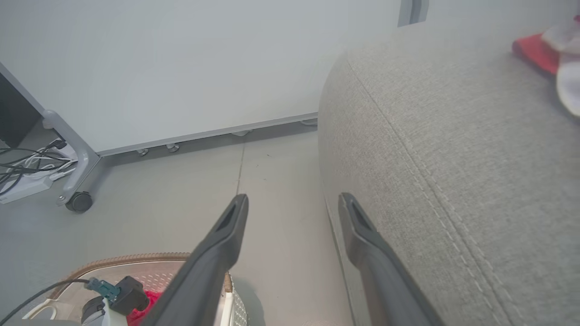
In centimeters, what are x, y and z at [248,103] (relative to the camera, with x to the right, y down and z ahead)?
(-12.0, -22.8, 64.1)

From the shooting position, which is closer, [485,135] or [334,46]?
[485,135]

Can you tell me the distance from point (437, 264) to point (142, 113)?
0.760 metres

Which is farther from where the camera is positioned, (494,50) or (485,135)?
(494,50)

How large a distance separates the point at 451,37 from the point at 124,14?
0.614 meters

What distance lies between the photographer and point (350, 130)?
0.747ft

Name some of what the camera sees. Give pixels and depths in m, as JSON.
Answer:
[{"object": "caster", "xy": [79, 202], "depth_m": 0.639}, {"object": "pale wheeled partition panel", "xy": [181, 68], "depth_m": 0.554}]

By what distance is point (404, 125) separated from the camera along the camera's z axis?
170 mm

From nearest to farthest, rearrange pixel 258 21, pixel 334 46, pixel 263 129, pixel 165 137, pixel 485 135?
pixel 485 135 → pixel 258 21 → pixel 334 46 → pixel 165 137 → pixel 263 129

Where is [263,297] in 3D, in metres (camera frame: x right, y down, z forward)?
(-0.051, 0.222, 0.425)

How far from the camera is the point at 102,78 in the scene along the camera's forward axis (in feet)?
1.801

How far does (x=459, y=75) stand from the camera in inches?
6.80

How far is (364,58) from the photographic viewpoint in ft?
0.860

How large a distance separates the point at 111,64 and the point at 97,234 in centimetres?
44.4

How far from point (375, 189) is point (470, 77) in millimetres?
113

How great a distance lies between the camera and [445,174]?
0.131 metres

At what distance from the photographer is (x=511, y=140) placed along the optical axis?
4.83 inches

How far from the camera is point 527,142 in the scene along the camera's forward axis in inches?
4.64
